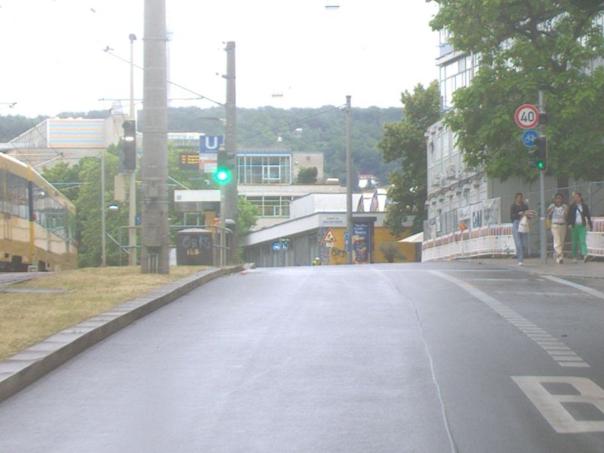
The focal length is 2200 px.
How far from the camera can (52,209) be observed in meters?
66.9

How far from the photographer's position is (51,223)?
6690 cm

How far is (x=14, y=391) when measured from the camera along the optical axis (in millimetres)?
14955

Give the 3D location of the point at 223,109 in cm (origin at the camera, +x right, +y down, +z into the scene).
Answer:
(-233, -346, 6531)

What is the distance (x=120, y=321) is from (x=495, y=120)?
4880 centimetres

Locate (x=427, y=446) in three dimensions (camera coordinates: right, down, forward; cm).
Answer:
(69, 121, 1217)

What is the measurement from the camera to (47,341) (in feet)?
59.3

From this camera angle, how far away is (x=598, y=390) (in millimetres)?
15385

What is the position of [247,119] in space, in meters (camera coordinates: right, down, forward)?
(-1.62, -3.15, 65.23)

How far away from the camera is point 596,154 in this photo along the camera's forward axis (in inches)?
2652

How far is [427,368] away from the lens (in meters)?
16.9

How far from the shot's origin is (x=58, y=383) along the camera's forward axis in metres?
15.8

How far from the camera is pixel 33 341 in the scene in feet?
59.1
